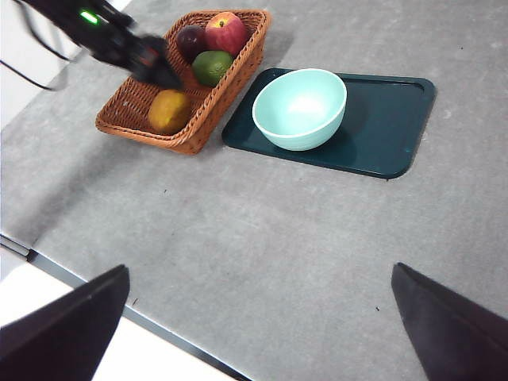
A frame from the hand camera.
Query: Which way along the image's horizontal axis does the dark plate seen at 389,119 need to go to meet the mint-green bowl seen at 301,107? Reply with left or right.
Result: left
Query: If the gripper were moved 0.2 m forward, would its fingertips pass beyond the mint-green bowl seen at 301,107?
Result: No.
